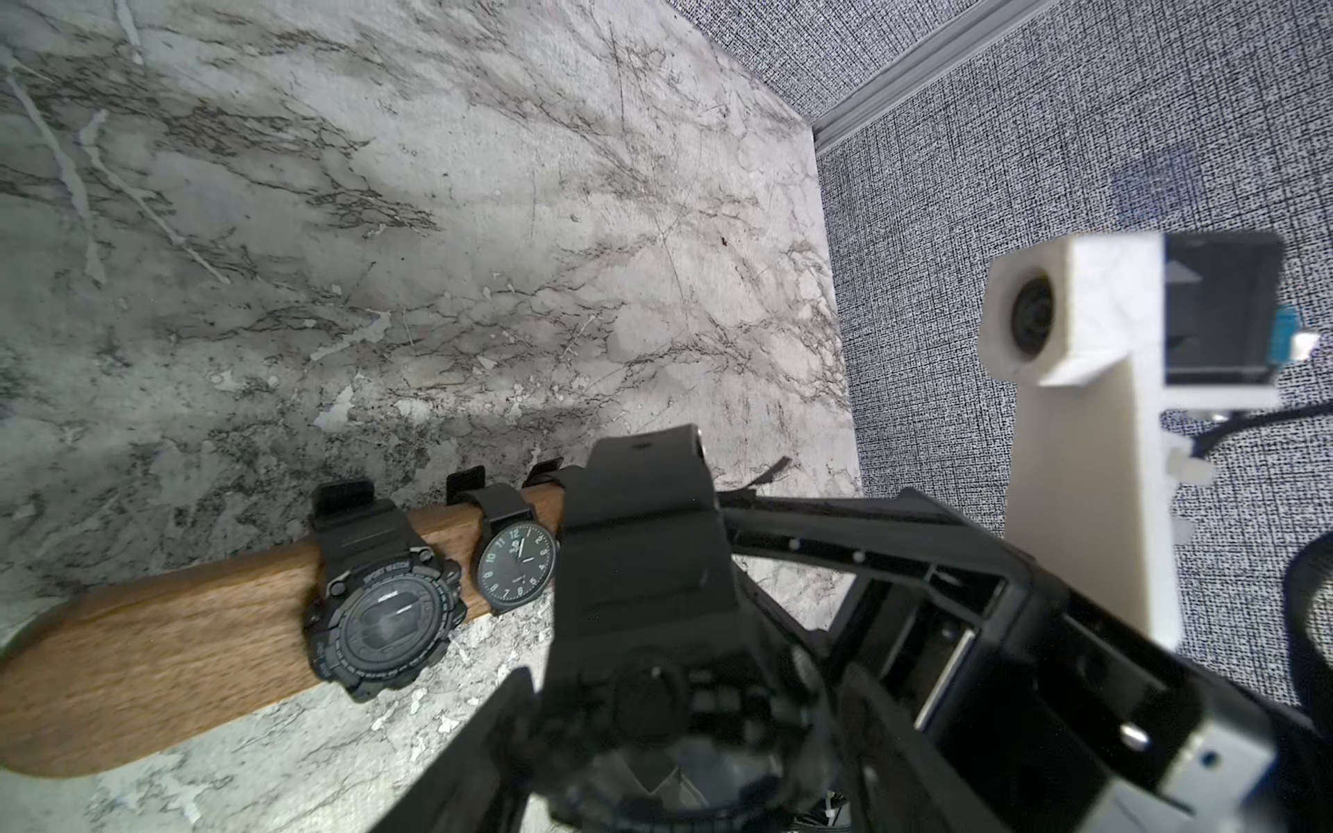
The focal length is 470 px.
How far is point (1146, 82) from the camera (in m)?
0.51
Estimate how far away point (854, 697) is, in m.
0.09
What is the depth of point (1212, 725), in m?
0.07
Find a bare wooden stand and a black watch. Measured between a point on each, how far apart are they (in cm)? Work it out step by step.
Bare wooden stand: at (160, 657), depth ≈ 14.3 cm
Black watch: at (386, 611), depth ≈ 17.4 cm
Difference across the image ≈ 5.1 cm
Depth difference = 17.4 - 14.3 = 3.1 cm
Total distance = √(difference across the image² + depth difference²) = √(5.1² + 3.1²) = 6.0 cm
